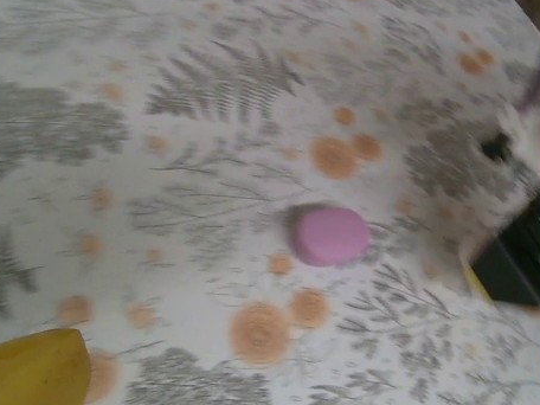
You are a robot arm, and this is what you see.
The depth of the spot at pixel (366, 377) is 32.6 cm.
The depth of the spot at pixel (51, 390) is 8.7 cm.
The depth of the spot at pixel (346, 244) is 34.5 cm.
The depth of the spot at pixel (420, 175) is 43.9 cm.
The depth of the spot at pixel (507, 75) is 58.1 cm.
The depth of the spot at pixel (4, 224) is 30.3 cm.
